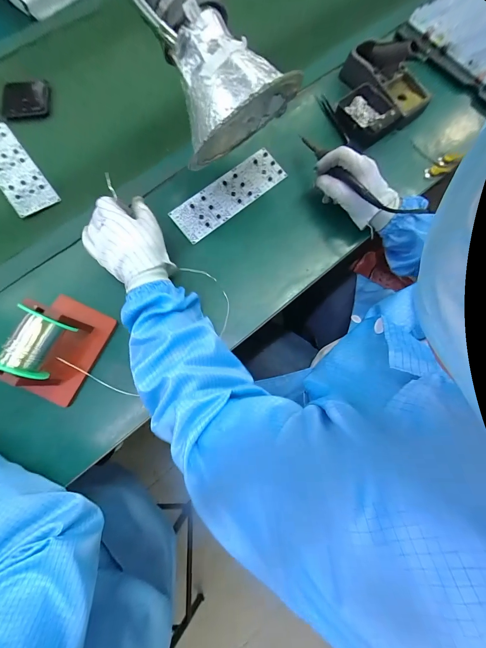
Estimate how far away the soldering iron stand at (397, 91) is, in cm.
47.0
